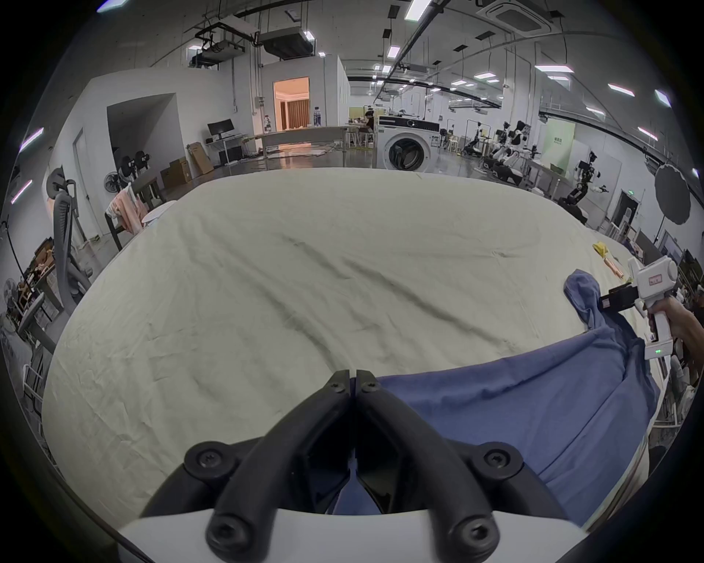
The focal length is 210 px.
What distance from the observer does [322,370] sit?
188 mm

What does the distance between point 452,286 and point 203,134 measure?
6359mm

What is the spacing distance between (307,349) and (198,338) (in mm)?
139

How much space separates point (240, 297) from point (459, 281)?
0.310m

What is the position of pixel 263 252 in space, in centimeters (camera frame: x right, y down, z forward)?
(-14.5, -4.8, 31.9)

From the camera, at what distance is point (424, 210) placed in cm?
45.9

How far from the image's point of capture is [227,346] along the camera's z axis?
0.197 m

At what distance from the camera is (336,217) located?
410 mm

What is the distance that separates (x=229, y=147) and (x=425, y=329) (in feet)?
21.395

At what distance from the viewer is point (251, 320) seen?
0.225 metres

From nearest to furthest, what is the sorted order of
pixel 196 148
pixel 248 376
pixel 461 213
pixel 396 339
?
pixel 248 376 < pixel 396 339 < pixel 461 213 < pixel 196 148

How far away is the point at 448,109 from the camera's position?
201.06 inches

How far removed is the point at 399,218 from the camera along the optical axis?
0.416m

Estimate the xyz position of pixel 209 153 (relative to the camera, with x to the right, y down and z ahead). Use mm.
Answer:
(-3776, -3393, 3953)

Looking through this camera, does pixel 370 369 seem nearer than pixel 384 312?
Yes

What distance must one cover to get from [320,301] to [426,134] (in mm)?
2050

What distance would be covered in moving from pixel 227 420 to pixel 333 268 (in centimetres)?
22.9

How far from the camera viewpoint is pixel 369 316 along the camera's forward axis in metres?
0.237

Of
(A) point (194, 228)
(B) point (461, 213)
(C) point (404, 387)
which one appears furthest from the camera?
(B) point (461, 213)

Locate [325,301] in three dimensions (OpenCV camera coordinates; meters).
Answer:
(-0.033, 0.024, 0.250)

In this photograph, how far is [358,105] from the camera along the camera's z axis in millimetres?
5389

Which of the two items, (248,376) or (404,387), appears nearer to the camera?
(404,387)

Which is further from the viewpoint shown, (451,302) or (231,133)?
(231,133)
